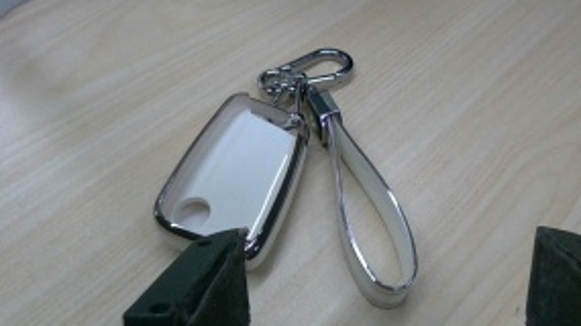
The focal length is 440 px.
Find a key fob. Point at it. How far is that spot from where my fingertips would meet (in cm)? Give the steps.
Where the fingertips would meet: pixel (392, 253), depth ≈ 11.4 cm
Key fob: pixel (227, 190), depth ≈ 15.4 cm
Forward = object depth - fingertip depth = 15.4 - 11.4 = 4.0 cm
Right of the fingertips ≈ -5.4 cm
Down from the fingertips ≈ -1.9 cm
Distance = sqrt(forward^2 + right^2 + down^2) = sqrt(4.0^2 + (-5.4)^2 + (-1.9)^2) = 7.0 cm
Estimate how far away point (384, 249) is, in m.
0.160
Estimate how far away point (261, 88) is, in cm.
19.4
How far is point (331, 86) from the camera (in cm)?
20.0
